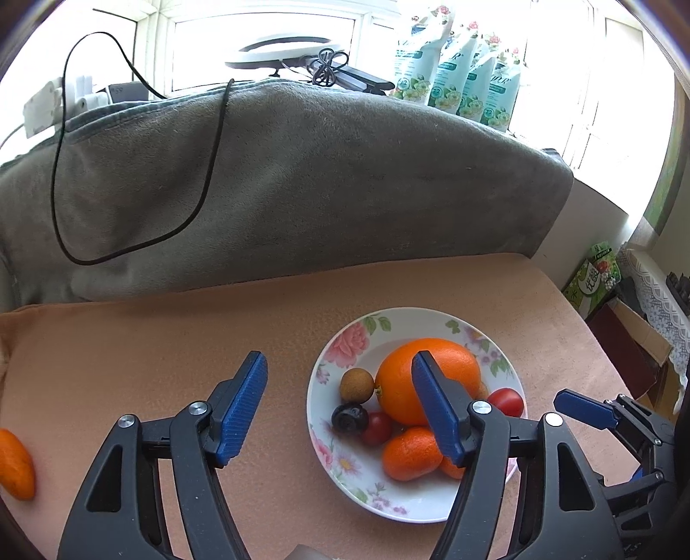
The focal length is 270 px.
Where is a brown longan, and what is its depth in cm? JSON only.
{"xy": [357, 384], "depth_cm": 16.8}
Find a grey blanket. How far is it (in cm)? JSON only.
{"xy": [302, 172], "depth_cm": 18.6}
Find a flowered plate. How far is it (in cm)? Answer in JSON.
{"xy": [345, 474], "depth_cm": 13.1}
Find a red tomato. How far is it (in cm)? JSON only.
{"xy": [509, 399], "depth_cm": 15.5}
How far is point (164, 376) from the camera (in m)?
0.180
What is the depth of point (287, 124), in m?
0.167
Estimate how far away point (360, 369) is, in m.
0.177
